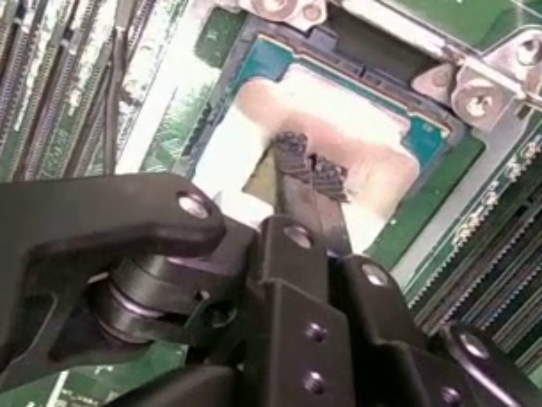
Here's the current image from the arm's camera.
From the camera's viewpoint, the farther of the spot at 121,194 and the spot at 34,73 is the spot at 34,73.
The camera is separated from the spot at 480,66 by 14.3 cm.
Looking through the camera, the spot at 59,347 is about 10.0 cm away.
